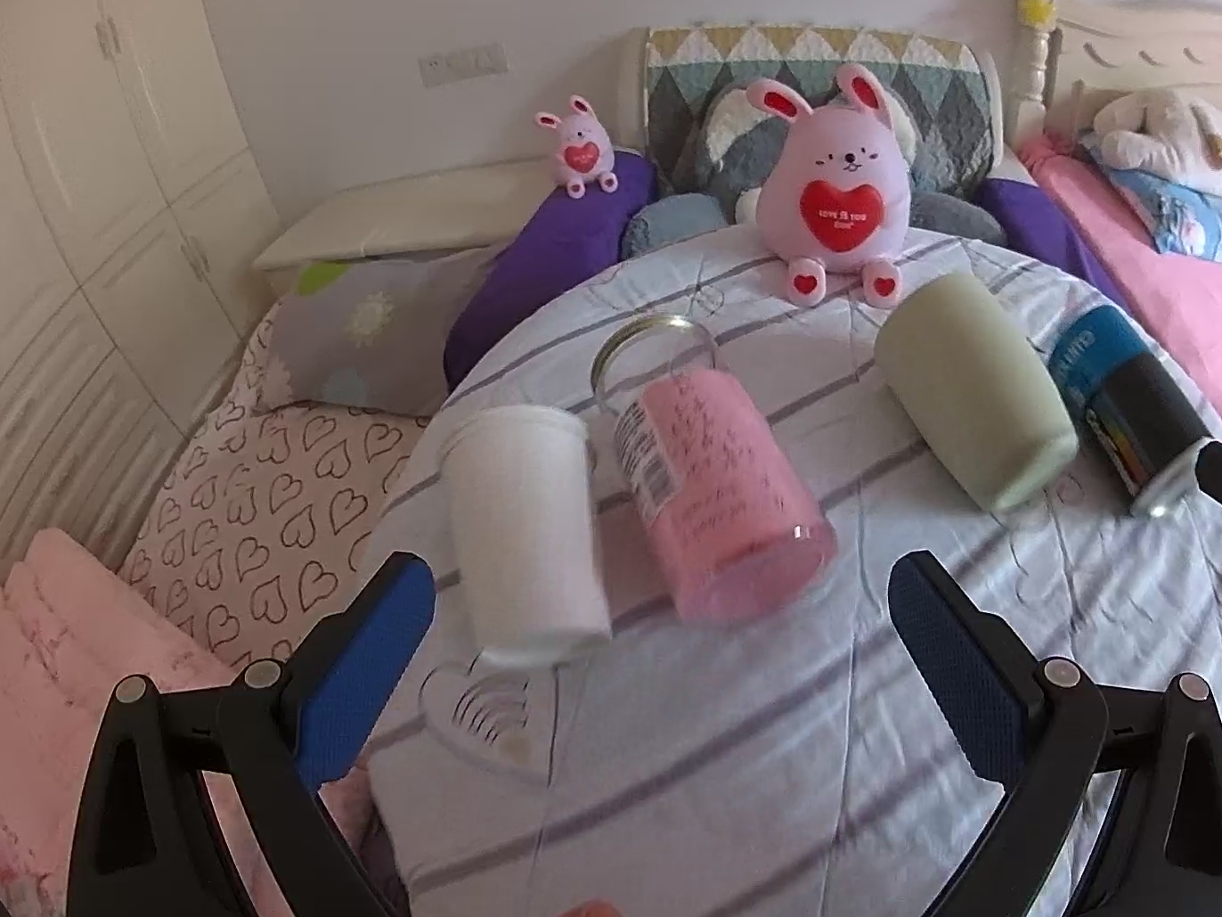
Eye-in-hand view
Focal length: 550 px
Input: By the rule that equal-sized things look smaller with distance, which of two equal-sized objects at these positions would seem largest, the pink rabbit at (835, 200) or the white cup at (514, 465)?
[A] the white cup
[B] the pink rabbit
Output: A
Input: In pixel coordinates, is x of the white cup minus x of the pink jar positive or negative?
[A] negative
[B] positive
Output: A
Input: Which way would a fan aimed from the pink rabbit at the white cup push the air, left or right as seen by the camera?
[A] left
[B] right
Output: A
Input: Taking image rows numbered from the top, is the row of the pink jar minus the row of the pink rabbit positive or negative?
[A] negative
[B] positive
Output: B
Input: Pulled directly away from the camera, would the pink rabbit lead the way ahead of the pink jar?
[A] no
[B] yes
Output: B
